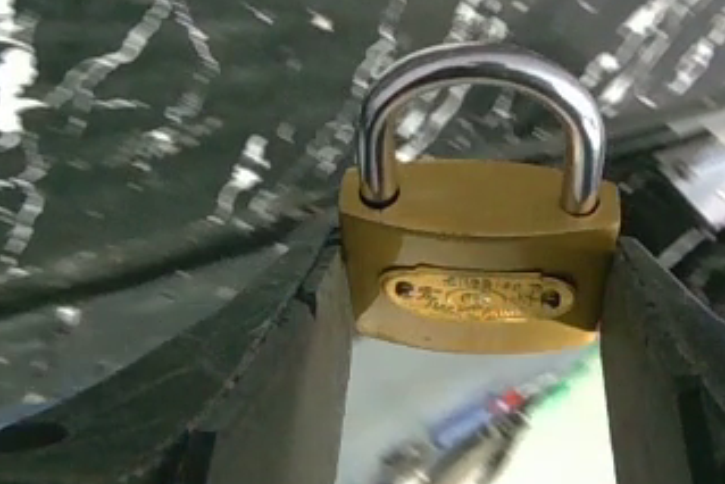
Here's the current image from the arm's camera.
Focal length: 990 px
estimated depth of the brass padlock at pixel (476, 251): 13cm
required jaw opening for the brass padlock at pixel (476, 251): 4cm
